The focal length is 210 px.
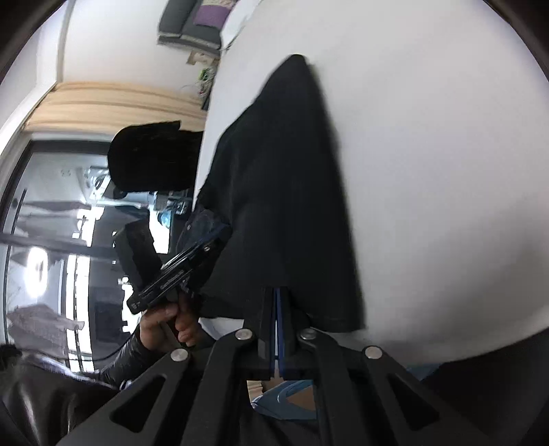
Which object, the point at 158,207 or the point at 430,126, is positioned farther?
the point at 158,207

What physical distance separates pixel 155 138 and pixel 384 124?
5.204ft

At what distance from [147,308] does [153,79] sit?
2.44 meters

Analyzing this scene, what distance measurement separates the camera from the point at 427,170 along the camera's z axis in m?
0.08

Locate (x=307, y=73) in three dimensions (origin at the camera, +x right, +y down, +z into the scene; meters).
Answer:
(0.028, -0.139, 0.145)

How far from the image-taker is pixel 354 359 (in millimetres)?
69

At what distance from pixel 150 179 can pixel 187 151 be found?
1.105 ft

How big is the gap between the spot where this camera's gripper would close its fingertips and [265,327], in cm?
4.0

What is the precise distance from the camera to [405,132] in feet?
0.28

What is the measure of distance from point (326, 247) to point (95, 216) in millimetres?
2763

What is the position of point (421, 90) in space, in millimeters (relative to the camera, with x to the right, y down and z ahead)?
(77, -75, 72)

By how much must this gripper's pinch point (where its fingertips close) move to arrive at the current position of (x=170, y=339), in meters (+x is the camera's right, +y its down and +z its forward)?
(-0.150, 0.113, 0.123)

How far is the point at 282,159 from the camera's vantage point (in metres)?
0.16

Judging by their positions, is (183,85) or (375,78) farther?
(183,85)

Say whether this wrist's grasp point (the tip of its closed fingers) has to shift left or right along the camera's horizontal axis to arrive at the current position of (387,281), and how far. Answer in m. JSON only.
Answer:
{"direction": "right", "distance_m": 0.054}

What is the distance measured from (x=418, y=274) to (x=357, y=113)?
101 millimetres

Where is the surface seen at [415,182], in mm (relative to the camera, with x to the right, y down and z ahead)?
(65, -24, 82)

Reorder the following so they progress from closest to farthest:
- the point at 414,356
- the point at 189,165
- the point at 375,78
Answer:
the point at 414,356 → the point at 375,78 → the point at 189,165

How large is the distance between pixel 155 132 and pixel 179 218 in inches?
26.98

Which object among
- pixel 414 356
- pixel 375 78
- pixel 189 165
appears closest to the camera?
pixel 414 356

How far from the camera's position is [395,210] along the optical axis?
9.1 cm

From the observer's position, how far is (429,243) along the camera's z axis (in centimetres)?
7.4

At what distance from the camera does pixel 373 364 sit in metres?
0.06

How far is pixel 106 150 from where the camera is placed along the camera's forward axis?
1.33 m

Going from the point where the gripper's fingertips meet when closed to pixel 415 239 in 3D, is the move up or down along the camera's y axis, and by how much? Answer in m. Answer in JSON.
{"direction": "up", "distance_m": 0.034}

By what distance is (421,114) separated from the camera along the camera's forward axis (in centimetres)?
7.5
